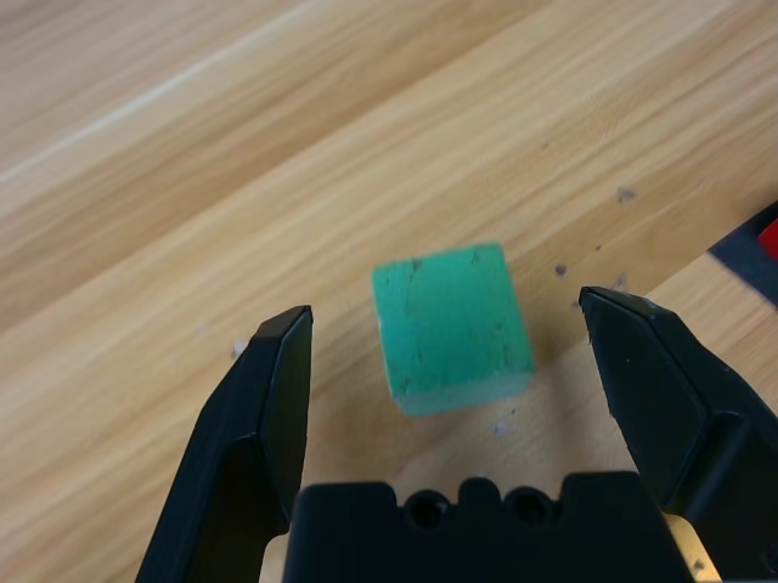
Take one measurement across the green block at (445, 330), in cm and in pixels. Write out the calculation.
Physical span ≈ 3.9 cm
Edges: (381, 344), (521, 315)
Span in the image = sqrt((521 - 381)^2 + (344 - 315)^2) = 143 px
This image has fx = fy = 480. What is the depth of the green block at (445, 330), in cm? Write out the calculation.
Distance from the camera = focal length * physical span / span in the image = 480 * 3.9 / 143 = 13.1 cm
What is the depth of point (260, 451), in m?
0.08
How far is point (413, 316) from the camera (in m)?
0.13
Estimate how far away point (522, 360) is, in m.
0.12
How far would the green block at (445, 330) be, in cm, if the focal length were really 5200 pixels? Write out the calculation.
Distance from the camera = focal length * physical span / span in the image = 5200 * 3.9 / 143 = 141.8 cm
